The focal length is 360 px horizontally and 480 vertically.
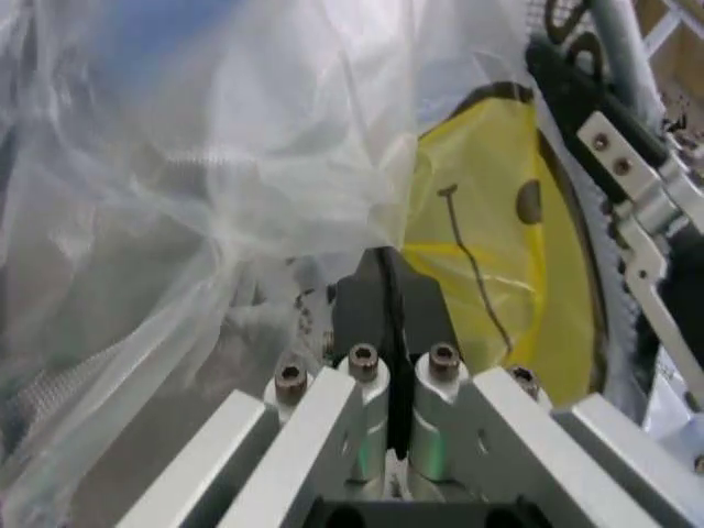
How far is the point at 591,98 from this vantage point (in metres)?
0.145

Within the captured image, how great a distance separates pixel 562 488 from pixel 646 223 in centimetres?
12.1

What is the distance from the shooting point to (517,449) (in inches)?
2.47

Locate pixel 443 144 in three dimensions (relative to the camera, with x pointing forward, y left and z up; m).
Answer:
(0.161, -0.042, 0.041)

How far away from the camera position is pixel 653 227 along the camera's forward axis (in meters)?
0.135

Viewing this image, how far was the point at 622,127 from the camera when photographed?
0.463ft

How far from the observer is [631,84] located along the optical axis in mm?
140

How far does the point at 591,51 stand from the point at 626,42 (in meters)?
0.011

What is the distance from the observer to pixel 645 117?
141mm

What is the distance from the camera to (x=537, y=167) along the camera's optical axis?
0.525 ft

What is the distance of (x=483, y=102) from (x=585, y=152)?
45mm

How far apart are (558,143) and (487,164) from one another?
0.029 meters

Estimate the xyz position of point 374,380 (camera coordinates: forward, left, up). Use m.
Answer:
(0.088, -0.006, -0.021)

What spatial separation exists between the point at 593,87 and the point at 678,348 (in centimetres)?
8.1

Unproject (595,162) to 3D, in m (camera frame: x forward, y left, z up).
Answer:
(0.147, -0.102, 0.033)

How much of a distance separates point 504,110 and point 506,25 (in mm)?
30

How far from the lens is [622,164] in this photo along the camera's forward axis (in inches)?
5.59

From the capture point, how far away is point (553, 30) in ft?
0.491
